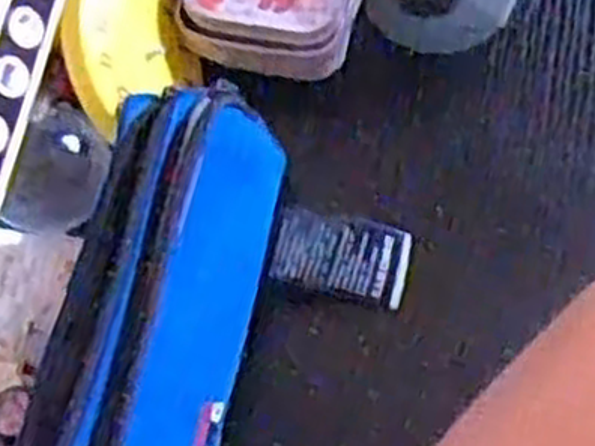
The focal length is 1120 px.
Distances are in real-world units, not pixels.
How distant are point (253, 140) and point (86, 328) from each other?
11.4 centimetres

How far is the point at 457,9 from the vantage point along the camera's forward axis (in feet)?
1.927

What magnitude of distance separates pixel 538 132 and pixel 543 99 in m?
0.019

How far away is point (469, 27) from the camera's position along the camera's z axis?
22.96 inches

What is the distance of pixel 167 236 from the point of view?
0.527 meters

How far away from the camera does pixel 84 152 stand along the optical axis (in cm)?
52.0

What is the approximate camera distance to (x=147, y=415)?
1.689 ft

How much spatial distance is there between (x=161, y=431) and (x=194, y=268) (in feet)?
0.245

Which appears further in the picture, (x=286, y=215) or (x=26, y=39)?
(x=286, y=215)

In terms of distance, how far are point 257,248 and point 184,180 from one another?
0.151ft

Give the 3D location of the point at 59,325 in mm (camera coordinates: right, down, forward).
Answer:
(-106, 46, 520)

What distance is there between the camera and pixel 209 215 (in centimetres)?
52.6

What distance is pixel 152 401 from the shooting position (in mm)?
516

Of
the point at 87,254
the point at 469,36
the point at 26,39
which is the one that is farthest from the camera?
the point at 469,36

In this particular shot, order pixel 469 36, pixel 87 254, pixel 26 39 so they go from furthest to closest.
pixel 469 36
pixel 87 254
pixel 26 39

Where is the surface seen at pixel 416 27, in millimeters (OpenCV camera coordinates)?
(63, -104, 592)

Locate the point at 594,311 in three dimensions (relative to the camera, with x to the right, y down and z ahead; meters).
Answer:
(0.086, 0.026, 0.320)

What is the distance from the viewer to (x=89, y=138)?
1.707 ft

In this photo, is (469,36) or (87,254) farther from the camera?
(469,36)

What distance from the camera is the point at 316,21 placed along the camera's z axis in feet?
1.787

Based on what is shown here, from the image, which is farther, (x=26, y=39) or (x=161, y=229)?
(x=161, y=229)

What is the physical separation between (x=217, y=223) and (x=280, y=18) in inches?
4.15
